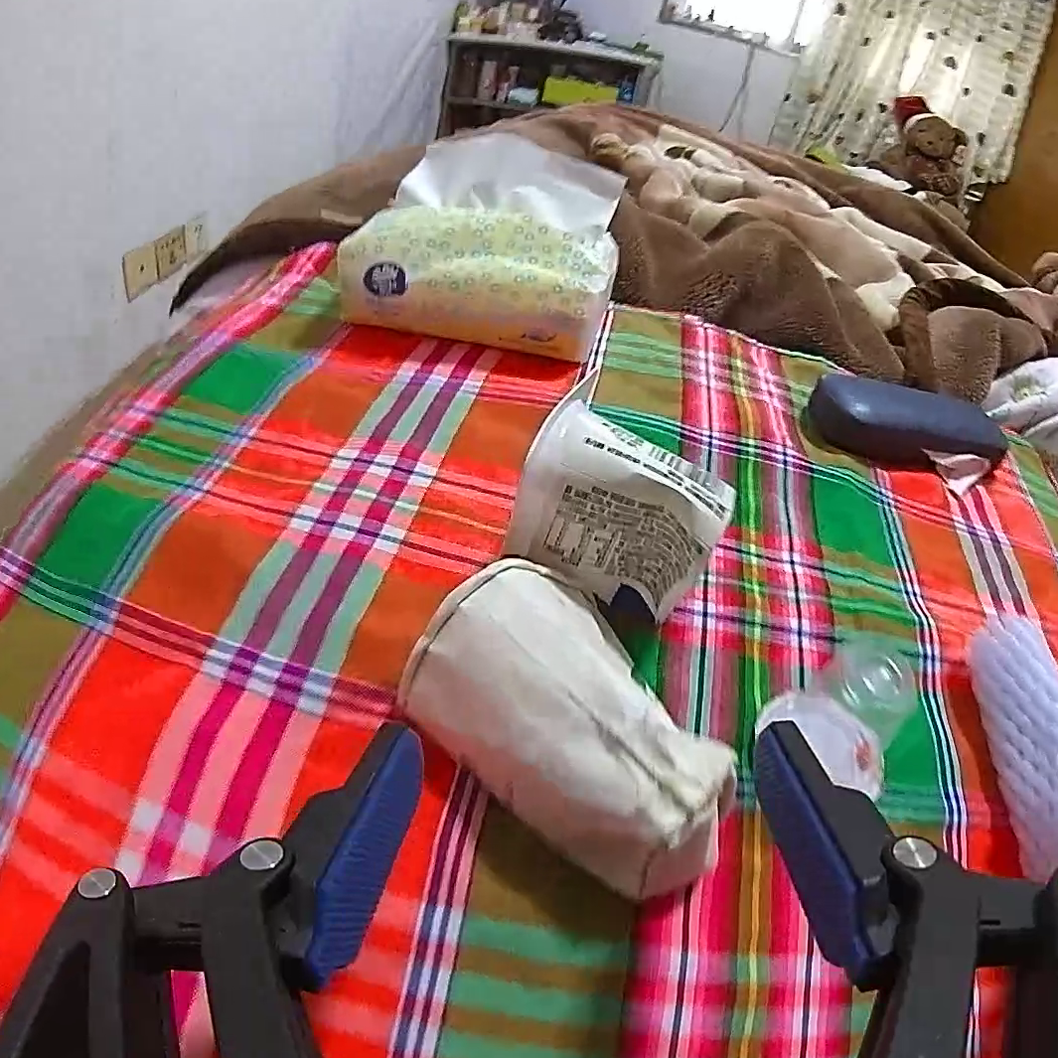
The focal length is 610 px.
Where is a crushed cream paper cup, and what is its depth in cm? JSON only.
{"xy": [561, 730], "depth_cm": 13.3}
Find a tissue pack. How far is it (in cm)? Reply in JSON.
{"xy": [482, 273], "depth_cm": 26.6}
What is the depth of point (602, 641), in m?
0.154
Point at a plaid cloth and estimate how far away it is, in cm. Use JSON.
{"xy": [224, 571], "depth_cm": 17.5}
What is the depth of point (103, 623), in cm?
15.0
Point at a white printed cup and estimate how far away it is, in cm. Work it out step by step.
Pixel: (621, 512)
Edges: (526, 460), (711, 553)
Apparent size = √((711 - 526)² + (553 - 460)²) = 207 px
Real size ≈ 5.7 cm
Distance = focal length × real size / apparent size = 610 × 5.7 / 207 = 16.8 cm
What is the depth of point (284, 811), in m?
0.135
